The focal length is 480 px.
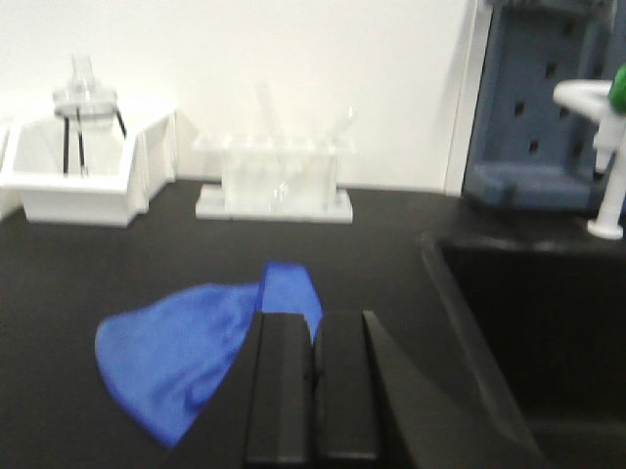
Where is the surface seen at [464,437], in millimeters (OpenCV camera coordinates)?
(21, 31, 69)

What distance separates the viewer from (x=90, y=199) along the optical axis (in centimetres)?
60.8

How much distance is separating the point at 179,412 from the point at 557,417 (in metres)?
0.603

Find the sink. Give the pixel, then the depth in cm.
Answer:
(518,322), 66.8 cm

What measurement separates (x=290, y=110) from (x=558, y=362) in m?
0.545

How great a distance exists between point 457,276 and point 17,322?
50.1 cm

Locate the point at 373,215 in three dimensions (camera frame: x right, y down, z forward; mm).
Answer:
(87, -5, 702)

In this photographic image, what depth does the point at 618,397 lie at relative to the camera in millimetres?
707

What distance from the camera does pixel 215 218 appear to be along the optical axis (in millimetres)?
664

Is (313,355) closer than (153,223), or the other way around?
(313,355)

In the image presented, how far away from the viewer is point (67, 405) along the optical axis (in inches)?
13.59

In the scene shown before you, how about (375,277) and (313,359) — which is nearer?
(313,359)

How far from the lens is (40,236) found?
58.7cm

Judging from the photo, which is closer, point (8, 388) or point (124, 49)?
point (8, 388)

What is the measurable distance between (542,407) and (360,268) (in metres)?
0.391

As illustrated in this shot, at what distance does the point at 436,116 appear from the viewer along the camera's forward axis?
0.782 m

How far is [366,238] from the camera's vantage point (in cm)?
62.8

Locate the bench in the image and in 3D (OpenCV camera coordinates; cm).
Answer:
(79, 254), at (-26.5, 4.1, 55.1)

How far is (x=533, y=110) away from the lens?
0.755 metres

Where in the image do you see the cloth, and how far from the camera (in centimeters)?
(181, 356), 39.4 centimeters
